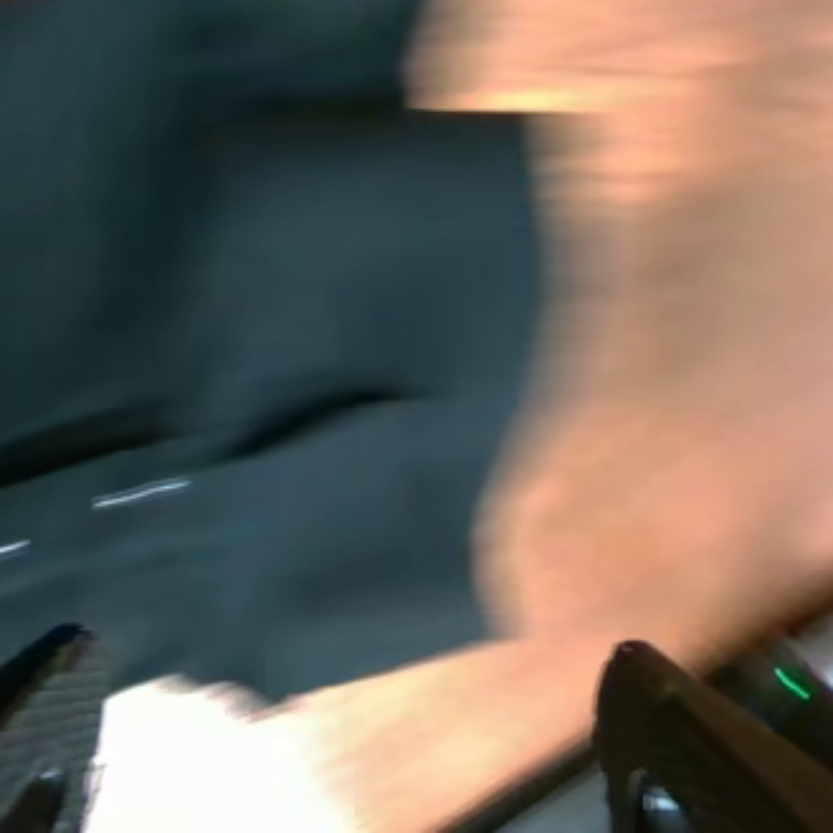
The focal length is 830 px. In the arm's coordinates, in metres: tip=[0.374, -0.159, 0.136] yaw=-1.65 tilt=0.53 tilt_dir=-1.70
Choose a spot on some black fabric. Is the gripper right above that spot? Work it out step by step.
Black fabric: at (64, 249)
Spot straight below the gripper: (64, 281)
Error right in the picture ≈ 0.001 m
Error up in the picture ≈ 0.008 m
Picture right, in the arm's axes = (cos(yaw), sin(yaw)) = (cos(-1.65), sin(-1.65)) = (-0.079, -0.997)
Picture up, in the arm's axes = (-sin(yaw), cos(yaw)) = (0.997, -0.079)
Move = error right × picture right + error up × picture up = 0.001 × (-0.079, -0.997) + 0.008 × (0.997, -0.079) = (0.008, -0.002) m
Target = tip + move = (0.374, -0.159) + (0.008, -0.002) = (0.382, -0.161) m
Distance to move = √(0.008² + (-0.002)²) = 0.008 m
Lined up (within 0.02 m)? 0.008 < 0.02, so yes
